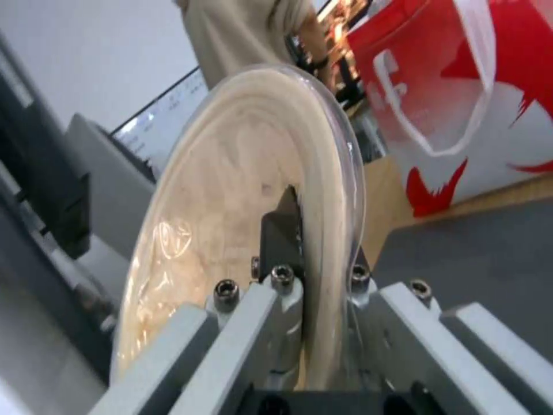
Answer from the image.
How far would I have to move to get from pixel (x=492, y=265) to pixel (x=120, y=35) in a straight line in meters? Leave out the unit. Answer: 3.034
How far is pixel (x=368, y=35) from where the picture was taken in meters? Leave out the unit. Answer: 0.380
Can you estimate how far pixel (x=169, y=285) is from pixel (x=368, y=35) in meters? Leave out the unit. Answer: 0.350
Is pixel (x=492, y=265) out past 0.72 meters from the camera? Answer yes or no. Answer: no
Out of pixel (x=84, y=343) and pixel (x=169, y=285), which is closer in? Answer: pixel (x=169, y=285)
